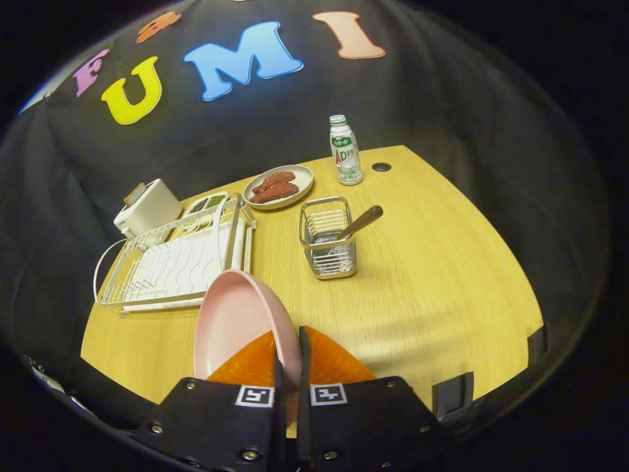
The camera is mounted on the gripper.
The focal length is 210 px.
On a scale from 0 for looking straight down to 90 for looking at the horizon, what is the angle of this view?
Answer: 47 deg
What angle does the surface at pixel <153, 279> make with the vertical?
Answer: 86 deg
